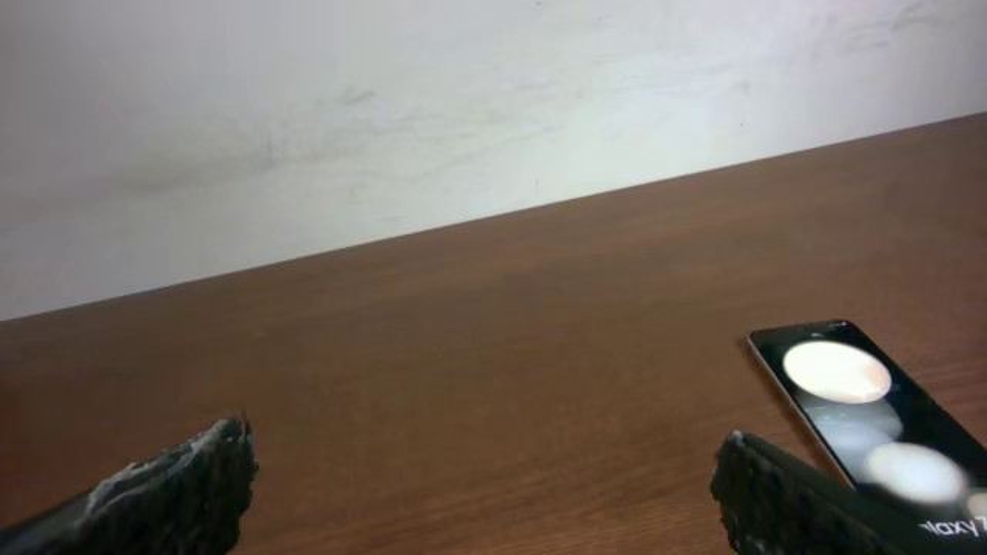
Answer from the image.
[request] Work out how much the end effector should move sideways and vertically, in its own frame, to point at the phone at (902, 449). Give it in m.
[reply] Right 0.215 metres, down 0.123 metres
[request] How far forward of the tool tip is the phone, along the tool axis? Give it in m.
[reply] 0.124 metres
